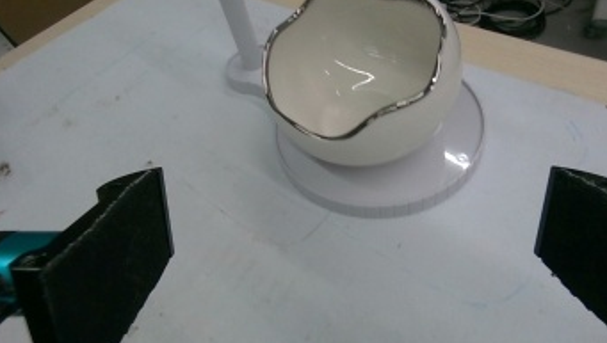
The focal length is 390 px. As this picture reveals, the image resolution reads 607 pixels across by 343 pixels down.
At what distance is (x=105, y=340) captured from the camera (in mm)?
68

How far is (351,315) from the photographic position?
24.1cm

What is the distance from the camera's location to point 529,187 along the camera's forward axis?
0.271 meters

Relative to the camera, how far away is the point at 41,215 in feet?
1.092

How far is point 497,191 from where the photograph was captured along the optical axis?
0.896ft

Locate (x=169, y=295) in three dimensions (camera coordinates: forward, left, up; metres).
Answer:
(0.268, 0.092, -0.086)

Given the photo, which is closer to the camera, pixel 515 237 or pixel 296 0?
pixel 515 237

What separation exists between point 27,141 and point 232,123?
21.9cm

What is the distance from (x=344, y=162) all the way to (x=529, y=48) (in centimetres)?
25.3

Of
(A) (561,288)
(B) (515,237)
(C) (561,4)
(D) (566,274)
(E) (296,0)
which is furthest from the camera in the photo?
(C) (561,4)

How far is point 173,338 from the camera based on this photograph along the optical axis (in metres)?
0.251

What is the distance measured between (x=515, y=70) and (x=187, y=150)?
1.016 feet

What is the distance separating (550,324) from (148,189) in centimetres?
23.7

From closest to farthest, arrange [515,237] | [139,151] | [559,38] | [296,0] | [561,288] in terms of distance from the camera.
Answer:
1. [561,288]
2. [515,237]
3. [139,151]
4. [296,0]
5. [559,38]

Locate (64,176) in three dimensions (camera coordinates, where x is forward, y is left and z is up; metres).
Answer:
(0.356, 0.218, -0.005)

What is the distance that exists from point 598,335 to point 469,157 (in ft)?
0.424

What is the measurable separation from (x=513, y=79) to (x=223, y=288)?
29.7cm

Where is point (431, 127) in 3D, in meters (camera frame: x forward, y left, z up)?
(0.236, -0.079, 0.027)

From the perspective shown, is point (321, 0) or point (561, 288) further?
point (321, 0)

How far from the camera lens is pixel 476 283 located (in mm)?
239

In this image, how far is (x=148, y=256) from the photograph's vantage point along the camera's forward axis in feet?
0.271

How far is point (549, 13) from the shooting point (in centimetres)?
138.0

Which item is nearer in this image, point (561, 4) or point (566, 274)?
point (566, 274)
